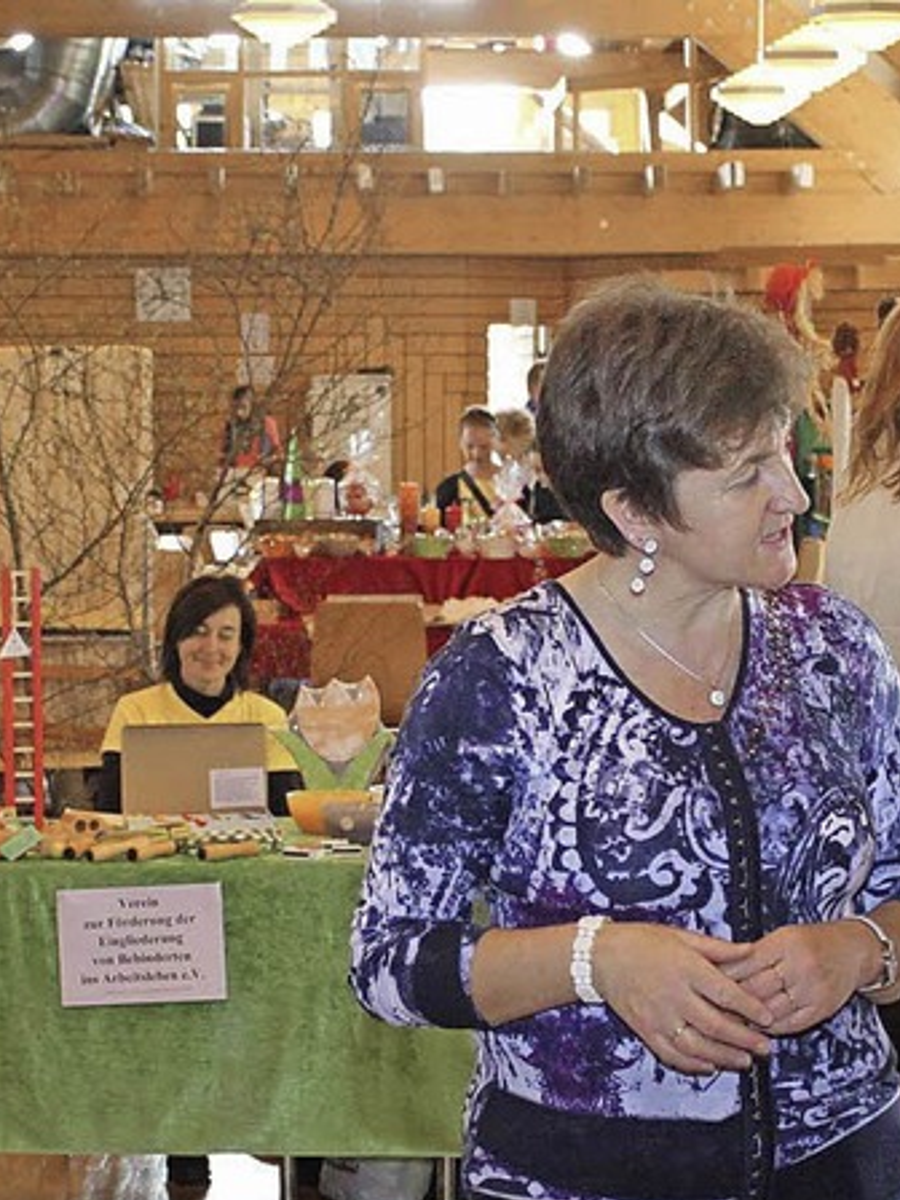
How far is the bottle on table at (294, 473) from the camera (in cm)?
1107.8
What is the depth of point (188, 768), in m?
5.87
